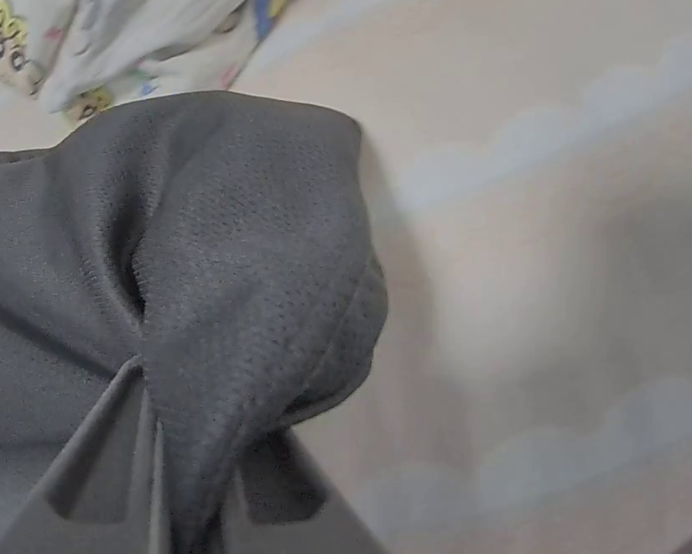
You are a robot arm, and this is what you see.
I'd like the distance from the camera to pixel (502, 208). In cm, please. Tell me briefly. The distance between the lens and pixel (502, 208) is 12.1 centimeters.
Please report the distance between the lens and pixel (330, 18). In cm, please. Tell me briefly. The estimated depth of pixel (330, 18) from the camera is 14.8 centimeters.
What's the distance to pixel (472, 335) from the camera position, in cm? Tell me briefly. Looking through the camera, pixel (472, 335) is about 11.7 centimeters away.
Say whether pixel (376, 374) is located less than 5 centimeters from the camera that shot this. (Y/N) N
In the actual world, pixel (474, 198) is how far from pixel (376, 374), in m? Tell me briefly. Taking depth into account, pixel (474, 198) and pixel (376, 374) are 0.052 meters apart.
